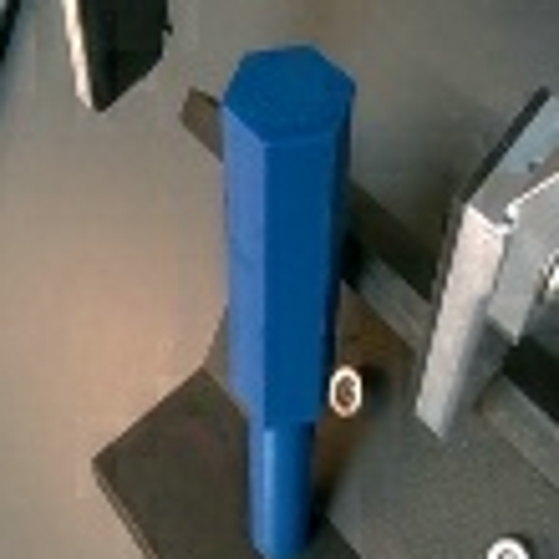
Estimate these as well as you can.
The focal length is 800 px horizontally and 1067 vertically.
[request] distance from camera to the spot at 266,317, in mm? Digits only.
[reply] 147
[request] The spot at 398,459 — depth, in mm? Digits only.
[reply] 195
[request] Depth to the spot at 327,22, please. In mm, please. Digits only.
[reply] 227
